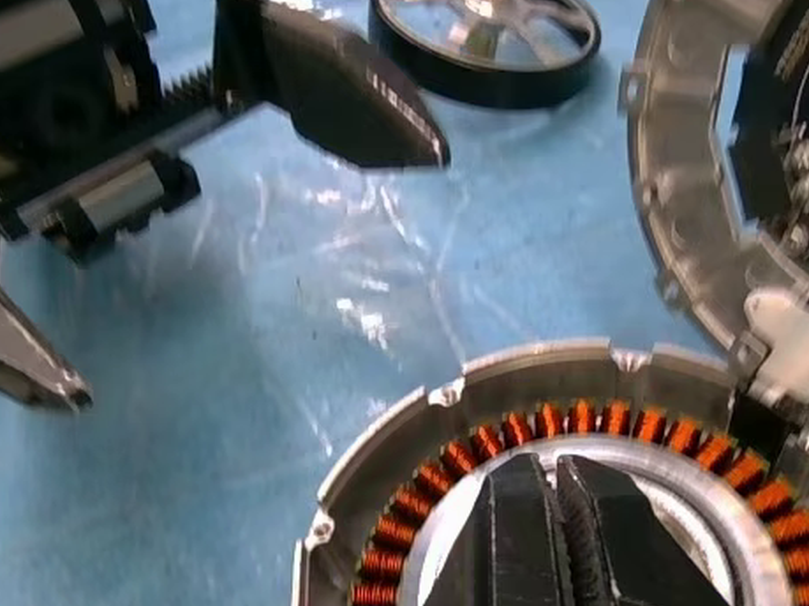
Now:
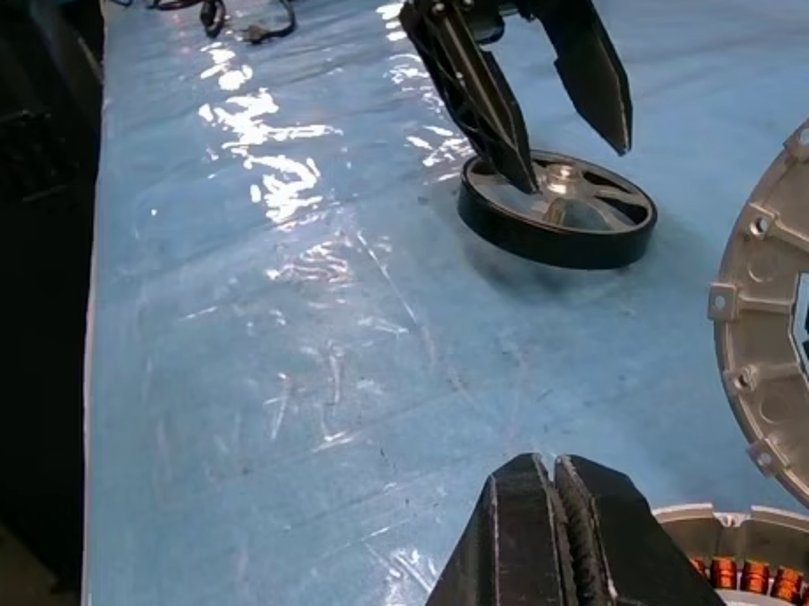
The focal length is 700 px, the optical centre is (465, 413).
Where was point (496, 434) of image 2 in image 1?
[422, 268]
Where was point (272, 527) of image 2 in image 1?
[172, 357]
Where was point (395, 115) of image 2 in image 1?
out of view
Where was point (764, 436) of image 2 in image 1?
[672, 262]
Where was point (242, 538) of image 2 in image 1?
[140, 367]
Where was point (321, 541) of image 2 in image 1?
[220, 374]
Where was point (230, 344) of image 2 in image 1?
hidden
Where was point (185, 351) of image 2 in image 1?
hidden
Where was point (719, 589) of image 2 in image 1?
[604, 437]
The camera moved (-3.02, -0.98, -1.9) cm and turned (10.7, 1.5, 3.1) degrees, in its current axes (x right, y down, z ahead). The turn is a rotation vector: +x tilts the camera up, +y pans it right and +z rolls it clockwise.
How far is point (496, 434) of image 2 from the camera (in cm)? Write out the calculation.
Match in image 1: (422, 268)
Lens distortion: small
Corrected for the turn = (422, 268) rotated by (-10.7, -1.5, -3.1) degrees = (400, 403)
Parallax in x = 400 - 496 = -96 px
Pixels from centre = 400 - 465 = -65 px
Depth = (focal length * move right - pixels from centre * move ahead) / parallax = (700 * (-3.02) - (-65) * (-1.9)) / (-96) = (-2114 - 123.5) / (-96) = -2237.5 / (-96) = 23.3 cm
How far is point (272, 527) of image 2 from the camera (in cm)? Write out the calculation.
Match in image 1: (172, 357)
Lens distortion: small
Corrected for the turn = (172, 357) rotated by (-10.7, -1.5, -3.1) degrees = (150, 505)
Parallax in x = 150 - 272 = -122 px
Pixels from centre = 150 - 465 = -315 px
Depth = (focal length * move right - pixels from centre * move ahead) / parallax = (700 * (-3.02) - (-315) * (-1.9)) / (-122) = (-2114 - 598.5) / (-122) = -2712.5 / (-122) = 22.2 cm
